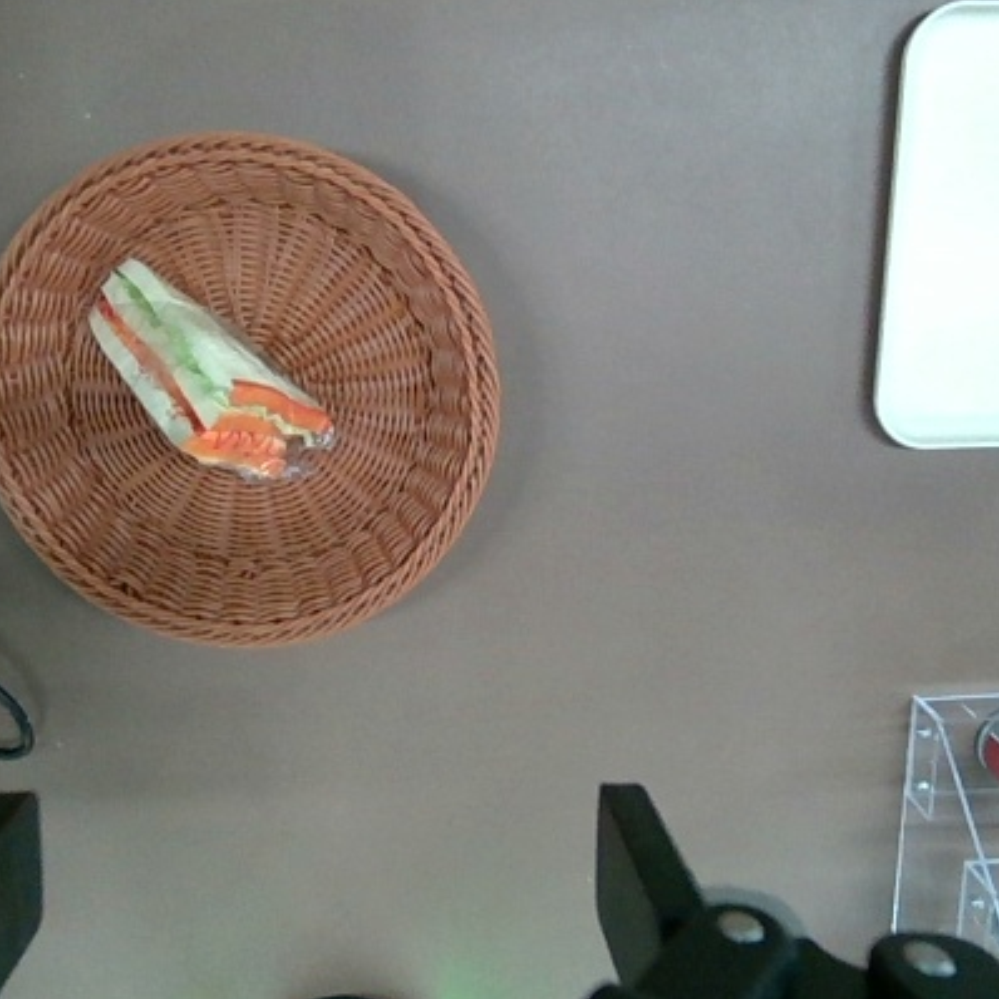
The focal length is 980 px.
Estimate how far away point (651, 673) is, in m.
0.645
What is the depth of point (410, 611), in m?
0.630
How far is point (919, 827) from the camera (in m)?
0.678
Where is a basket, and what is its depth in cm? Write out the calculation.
Pixel: (277, 232)
Opposite edges: (234, 134), (234, 643)
Apparent size = 643 - 134 = 509 px
Real size: about 28.7 cm
Distance from the camera = focal length * real size / apparent size = 980 * 28.7 / 509 = 55.3 cm
